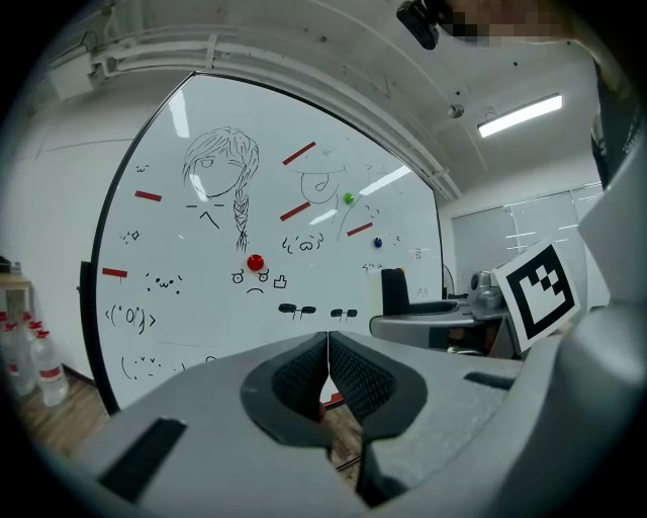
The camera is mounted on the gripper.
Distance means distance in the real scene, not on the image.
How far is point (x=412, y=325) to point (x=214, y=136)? Looks like 0.469m.
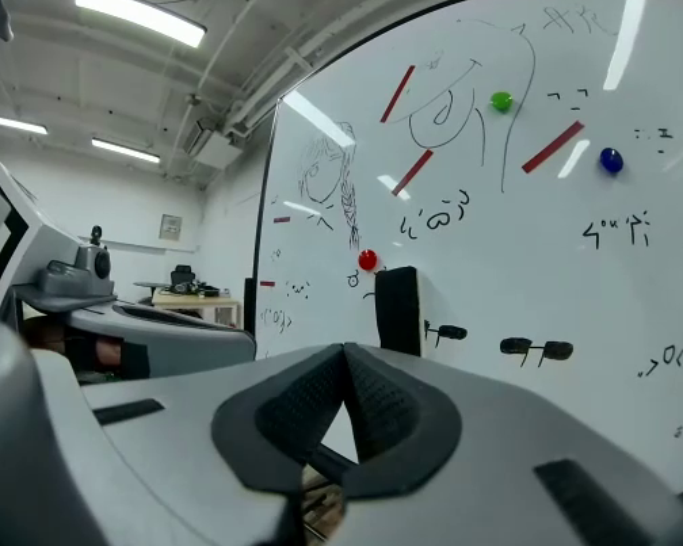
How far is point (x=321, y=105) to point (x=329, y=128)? Looks like 0.095m.
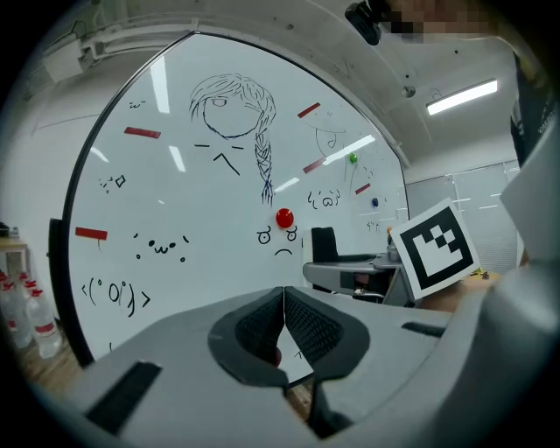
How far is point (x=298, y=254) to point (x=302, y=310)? Looks like 0.132m.
